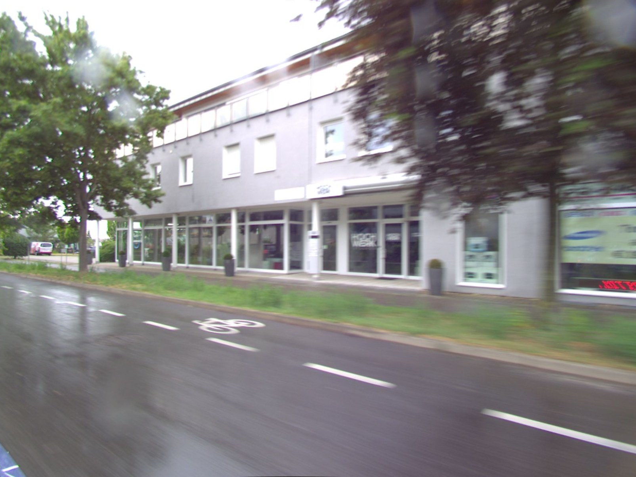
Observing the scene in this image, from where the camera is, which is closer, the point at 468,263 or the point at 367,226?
the point at 468,263

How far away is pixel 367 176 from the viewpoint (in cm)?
1391

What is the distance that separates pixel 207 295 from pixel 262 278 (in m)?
7.33

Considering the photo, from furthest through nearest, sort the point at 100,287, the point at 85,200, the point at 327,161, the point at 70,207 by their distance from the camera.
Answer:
the point at 70,207 → the point at 85,200 → the point at 327,161 → the point at 100,287

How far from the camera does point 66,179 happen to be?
15.4 m

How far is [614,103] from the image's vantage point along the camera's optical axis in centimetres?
402

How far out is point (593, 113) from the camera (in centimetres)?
422

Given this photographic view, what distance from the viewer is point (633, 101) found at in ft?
13.8

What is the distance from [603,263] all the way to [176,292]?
429 inches

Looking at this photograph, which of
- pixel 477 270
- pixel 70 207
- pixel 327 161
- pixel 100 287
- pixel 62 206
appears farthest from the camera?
pixel 70 207

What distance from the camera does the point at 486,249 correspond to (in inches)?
462

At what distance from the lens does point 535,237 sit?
10821mm

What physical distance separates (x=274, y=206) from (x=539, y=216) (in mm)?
9902

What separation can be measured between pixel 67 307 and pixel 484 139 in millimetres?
10173

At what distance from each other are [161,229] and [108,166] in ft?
38.1

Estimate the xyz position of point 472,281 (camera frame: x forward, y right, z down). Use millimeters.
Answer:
(12002, 4525, 1226)

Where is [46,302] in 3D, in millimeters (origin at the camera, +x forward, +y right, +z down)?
(10332, -7378, 1693)

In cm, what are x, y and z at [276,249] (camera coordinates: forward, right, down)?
(2641, -281, 74)

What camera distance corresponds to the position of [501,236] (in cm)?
1144

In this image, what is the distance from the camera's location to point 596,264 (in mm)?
10232

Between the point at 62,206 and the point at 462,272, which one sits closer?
the point at 462,272

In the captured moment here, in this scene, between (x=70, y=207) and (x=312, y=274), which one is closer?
(x=312, y=274)

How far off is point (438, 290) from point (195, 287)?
7.01 meters
